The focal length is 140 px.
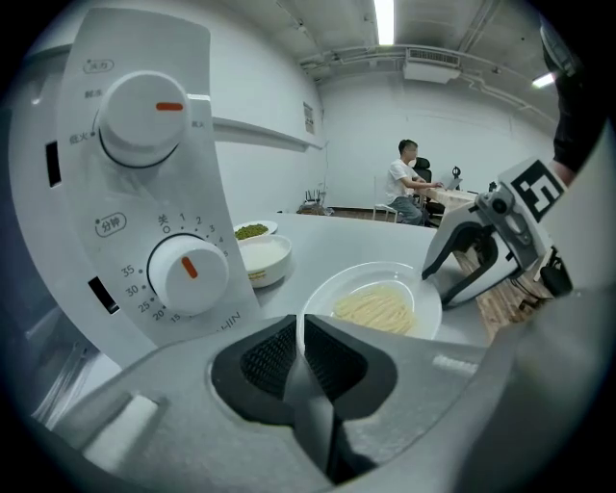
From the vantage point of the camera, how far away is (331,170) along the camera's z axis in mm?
3132

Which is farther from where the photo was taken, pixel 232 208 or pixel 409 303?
pixel 232 208

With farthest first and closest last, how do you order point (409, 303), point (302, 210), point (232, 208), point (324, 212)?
1. point (324, 212)
2. point (302, 210)
3. point (232, 208)
4. point (409, 303)

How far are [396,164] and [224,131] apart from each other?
1.942m

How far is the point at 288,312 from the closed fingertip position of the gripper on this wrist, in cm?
5.6

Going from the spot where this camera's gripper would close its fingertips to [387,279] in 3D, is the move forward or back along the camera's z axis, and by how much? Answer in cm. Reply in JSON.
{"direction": "forward", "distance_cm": 6.1}

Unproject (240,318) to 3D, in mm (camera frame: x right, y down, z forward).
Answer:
(-53, 62, 109)

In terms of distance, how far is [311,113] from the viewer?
222.7 centimetres

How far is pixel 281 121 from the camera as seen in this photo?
1.574 metres

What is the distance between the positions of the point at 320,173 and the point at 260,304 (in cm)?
336.3

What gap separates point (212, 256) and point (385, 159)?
352.6 cm

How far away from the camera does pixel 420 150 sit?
2177 millimetres

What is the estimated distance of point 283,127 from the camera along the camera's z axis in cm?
162.8

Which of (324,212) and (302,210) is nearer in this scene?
(302,210)

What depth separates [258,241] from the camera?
0.236 metres

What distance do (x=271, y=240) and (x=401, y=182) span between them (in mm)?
1993

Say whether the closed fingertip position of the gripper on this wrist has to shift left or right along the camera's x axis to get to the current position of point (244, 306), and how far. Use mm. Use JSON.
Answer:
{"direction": "left", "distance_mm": 57}

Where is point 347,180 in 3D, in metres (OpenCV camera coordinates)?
(0.996, -1.456, 3.077)

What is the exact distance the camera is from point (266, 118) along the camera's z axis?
133.3 centimetres

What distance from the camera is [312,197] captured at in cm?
291.9

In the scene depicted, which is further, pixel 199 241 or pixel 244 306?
pixel 244 306

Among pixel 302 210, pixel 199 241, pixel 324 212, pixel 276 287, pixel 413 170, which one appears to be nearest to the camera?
pixel 199 241

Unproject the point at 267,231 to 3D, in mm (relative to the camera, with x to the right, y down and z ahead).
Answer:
(-97, -35, 378)

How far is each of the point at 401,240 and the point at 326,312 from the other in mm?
246

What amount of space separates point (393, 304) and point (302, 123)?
9.237 ft

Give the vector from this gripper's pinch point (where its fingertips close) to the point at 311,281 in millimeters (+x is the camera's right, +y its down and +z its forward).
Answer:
(2, -2, 90)

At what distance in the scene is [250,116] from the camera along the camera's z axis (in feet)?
3.743
